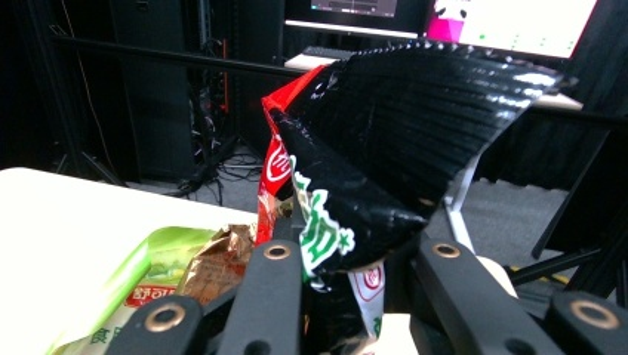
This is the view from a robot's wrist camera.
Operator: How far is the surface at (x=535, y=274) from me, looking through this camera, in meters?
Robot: 1.18 meters
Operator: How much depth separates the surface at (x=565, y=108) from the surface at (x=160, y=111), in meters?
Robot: 0.58 meters
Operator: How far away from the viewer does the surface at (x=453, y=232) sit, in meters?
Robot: 1.57 meters
